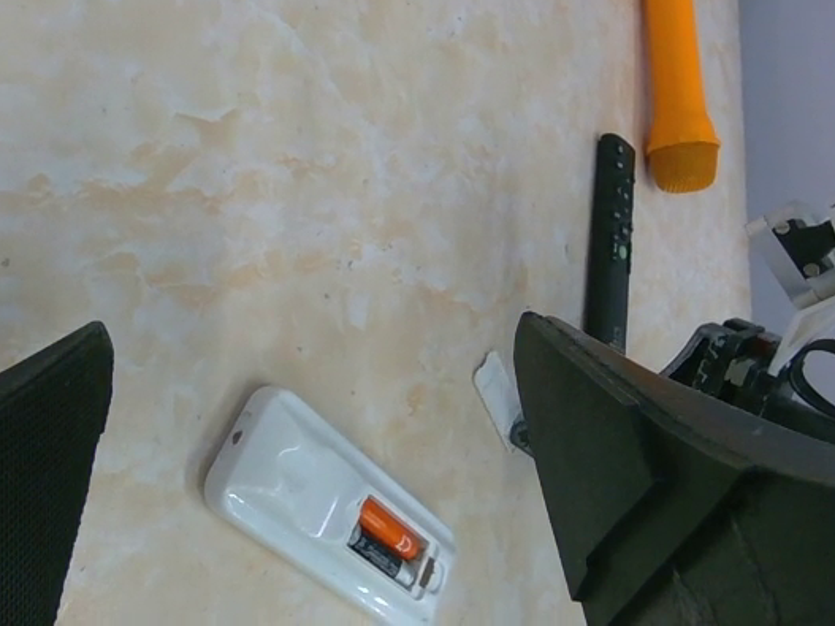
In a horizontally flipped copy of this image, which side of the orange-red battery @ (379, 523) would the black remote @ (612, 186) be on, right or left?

left

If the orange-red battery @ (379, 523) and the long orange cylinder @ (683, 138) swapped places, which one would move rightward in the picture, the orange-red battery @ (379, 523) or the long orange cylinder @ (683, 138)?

the orange-red battery

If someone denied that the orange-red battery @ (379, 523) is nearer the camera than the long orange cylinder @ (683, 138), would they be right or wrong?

wrong

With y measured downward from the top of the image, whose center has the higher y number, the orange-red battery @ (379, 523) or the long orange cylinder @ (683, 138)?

the orange-red battery

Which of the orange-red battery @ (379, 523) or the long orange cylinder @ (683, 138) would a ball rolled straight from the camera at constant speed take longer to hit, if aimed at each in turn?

the long orange cylinder

